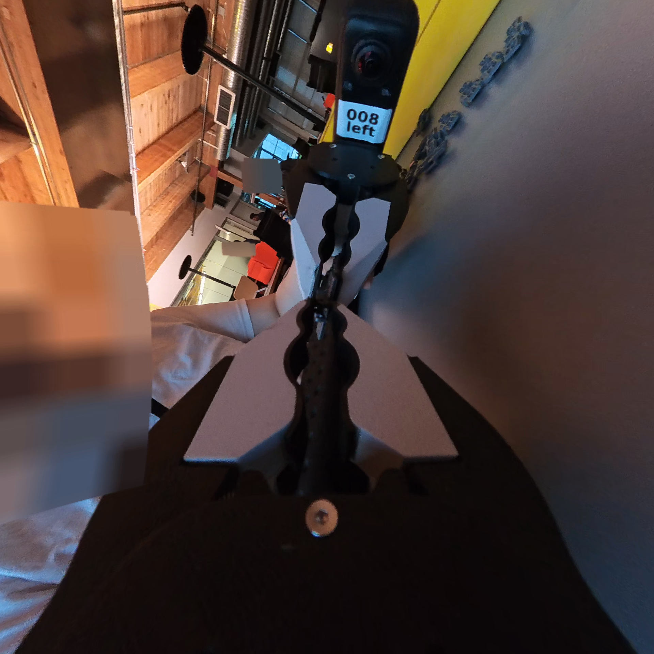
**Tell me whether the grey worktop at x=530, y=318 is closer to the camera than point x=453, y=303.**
yes

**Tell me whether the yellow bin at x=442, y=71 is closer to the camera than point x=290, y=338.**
no

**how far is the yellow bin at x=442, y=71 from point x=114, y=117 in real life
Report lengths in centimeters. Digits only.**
407.9

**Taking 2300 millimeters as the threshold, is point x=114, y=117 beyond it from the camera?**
yes

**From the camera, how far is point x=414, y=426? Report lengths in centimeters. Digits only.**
7.1

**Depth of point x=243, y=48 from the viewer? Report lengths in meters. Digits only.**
4.947

